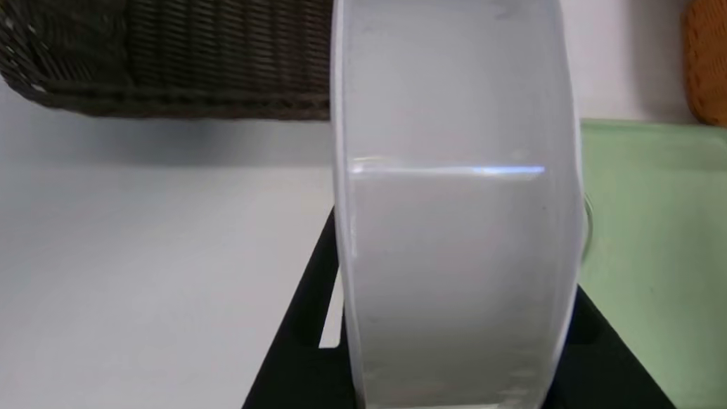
- Let me check the distance from pixel (188, 2) to pixel (261, 228). Measure in inches. Roughly is fine.
- 7 inches
- Work out how far pixel (272, 145) is from the camera's viewpoint. Measure in inches. Roughly is fine.
- 14 inches
- Pick the nearer of pixel (261, 228) and pixel (380, 91).
- pixel (380, 91)
- Based on this photo, what's the distance between pixel (716, 79) and pixel (23, 209)? Measure in inches. Roughly is fine.
- 22 inches
- dist pixel (6, 301) to pixel (272, 145)? Measure in inches. Roughly is fine.
- 9 inches
- Report the depth value at pixel (6, 301). Measure in inches. Roughly is fine.
- 13 inches
